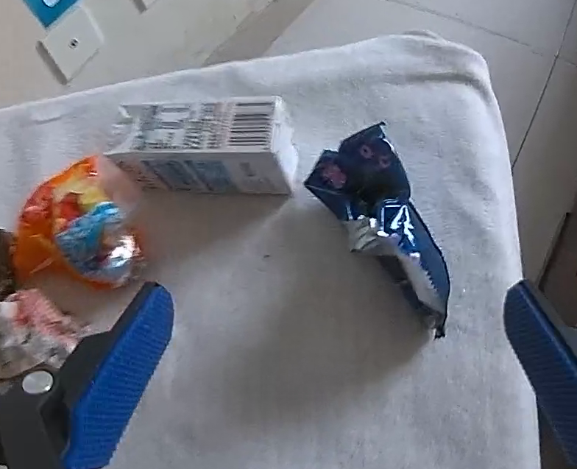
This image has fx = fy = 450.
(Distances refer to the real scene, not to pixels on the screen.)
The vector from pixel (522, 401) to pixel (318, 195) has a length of 162 mm.
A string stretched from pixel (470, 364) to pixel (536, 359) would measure 138 mm.
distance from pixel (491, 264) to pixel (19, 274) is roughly 315 mm
